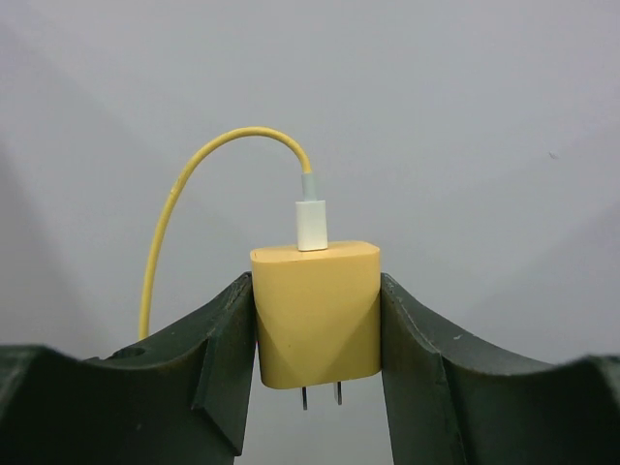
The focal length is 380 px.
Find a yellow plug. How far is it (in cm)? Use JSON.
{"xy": [315, 295], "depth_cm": 11.5}
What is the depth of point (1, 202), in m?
0.504
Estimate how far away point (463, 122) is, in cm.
49.1
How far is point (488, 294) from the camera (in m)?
0.556
